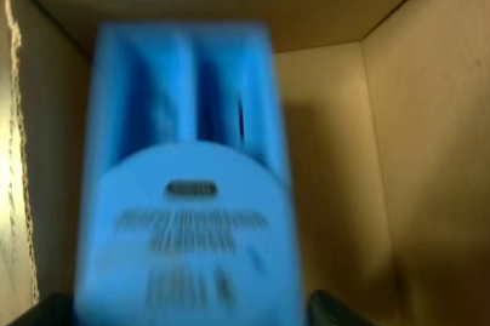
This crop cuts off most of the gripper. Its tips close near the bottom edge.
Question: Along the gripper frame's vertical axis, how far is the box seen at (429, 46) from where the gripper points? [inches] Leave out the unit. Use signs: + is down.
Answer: -2.2

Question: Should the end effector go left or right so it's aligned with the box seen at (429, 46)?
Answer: right

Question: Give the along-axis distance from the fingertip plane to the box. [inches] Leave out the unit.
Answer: 3.0

